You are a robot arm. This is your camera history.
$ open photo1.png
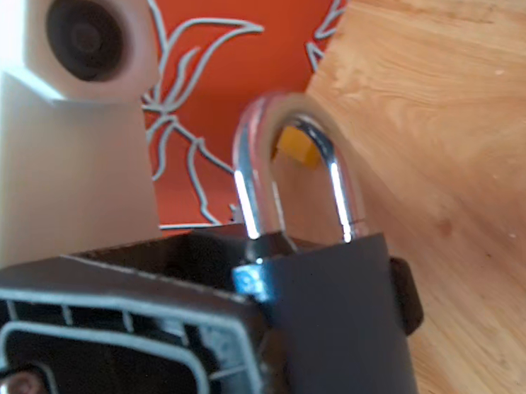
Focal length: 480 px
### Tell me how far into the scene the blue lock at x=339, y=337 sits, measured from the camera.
7.9 centimeters

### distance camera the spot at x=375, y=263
9.1 centimeters

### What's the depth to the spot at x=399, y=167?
38.6 centimeters

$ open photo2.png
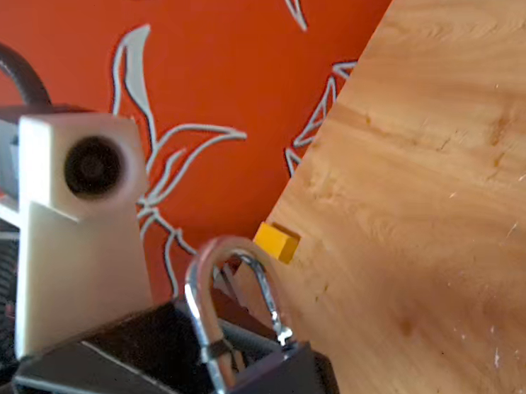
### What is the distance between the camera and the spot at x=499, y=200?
32.9 centimeters

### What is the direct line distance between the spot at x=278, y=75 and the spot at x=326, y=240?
27.2 centimeters

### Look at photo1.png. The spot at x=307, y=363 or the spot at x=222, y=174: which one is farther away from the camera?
the spot at x=222, y=174

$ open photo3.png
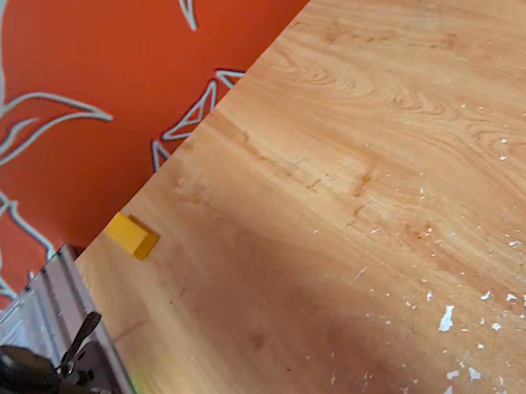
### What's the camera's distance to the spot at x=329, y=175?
49.4 centimeters

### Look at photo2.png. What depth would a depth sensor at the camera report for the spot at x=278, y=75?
69.5 centimeters

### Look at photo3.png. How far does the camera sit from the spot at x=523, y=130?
37.5 centimeters

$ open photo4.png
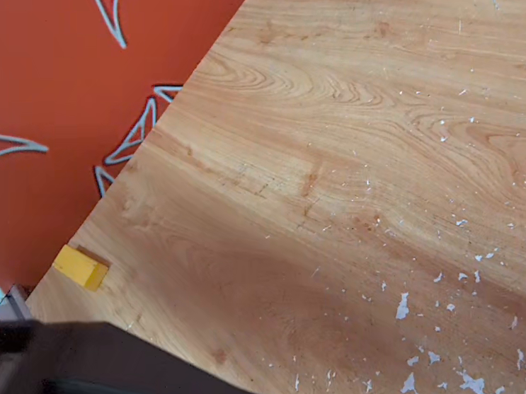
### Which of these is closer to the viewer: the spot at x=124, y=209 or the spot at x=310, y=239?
the spot at x=310, y=239

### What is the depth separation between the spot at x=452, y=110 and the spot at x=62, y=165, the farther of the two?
33.2 centimeters

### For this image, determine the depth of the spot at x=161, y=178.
63.9 centimeters

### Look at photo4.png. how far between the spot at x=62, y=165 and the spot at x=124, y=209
13.0 centimeters

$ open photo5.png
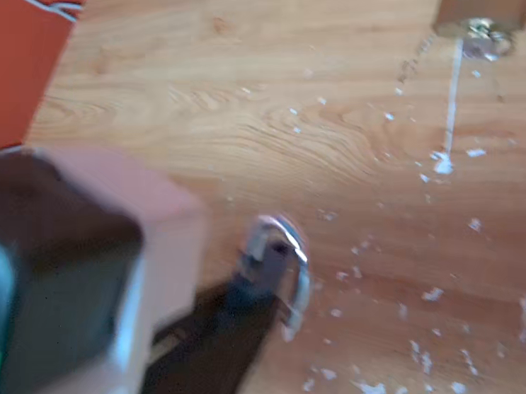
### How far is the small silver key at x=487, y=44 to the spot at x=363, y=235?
14.0 centimeters

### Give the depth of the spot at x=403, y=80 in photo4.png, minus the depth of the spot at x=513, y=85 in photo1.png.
15.5 centimeters

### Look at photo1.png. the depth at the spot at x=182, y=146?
67.7 centimeters

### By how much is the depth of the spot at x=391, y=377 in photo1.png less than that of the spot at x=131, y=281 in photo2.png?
12.9 centimeters

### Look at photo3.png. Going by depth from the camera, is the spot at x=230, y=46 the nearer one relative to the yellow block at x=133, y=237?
no

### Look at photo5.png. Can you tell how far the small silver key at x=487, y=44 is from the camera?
28.7 centimeters

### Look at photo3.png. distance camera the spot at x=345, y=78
57.2 centimeters

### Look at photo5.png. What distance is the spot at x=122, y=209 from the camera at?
9.3 centimeters

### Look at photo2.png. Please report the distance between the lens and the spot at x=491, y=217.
32.8 centimeters

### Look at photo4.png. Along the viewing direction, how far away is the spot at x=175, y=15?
75.5 centimeters

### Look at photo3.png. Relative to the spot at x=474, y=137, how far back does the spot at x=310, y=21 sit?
29.3 centimeters

